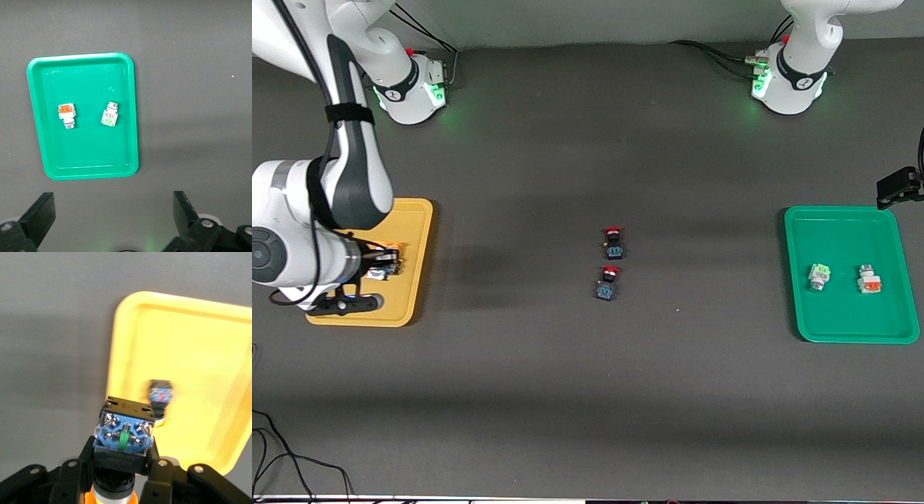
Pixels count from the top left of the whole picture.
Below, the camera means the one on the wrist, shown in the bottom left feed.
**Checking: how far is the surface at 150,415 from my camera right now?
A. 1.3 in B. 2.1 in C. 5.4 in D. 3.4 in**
C.

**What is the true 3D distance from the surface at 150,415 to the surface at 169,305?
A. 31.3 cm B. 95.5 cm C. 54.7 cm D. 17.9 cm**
D.

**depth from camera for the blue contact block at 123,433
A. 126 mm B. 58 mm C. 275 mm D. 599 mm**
A.

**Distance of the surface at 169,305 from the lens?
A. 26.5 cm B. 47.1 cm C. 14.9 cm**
A.

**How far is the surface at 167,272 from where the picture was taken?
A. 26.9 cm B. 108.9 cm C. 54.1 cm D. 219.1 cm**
A.

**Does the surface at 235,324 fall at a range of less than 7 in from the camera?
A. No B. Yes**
A.

